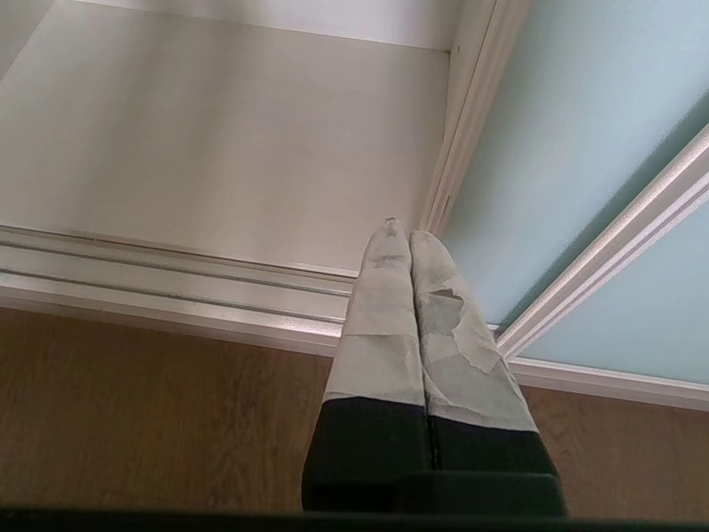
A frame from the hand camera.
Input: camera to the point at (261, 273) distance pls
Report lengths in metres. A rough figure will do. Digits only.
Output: 0.66
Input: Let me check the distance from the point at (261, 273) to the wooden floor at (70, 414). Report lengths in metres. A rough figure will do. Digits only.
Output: 0.32
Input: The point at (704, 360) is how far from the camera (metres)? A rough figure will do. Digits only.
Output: 0.53
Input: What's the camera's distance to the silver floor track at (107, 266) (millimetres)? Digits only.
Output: 659
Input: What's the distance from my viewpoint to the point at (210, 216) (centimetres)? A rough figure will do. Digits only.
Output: 69
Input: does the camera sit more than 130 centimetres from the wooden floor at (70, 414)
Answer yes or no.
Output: no
